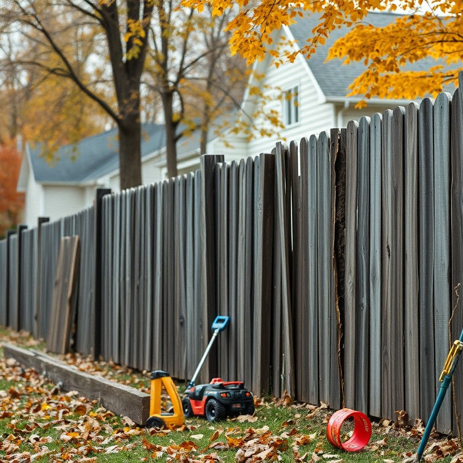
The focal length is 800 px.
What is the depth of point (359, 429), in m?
4.910
